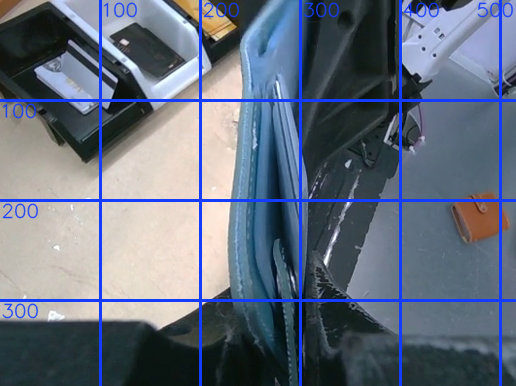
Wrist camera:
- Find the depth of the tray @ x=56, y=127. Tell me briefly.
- Roughly 45.0cm from the viewpoint.
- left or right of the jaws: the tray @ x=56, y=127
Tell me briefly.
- Looks like left.
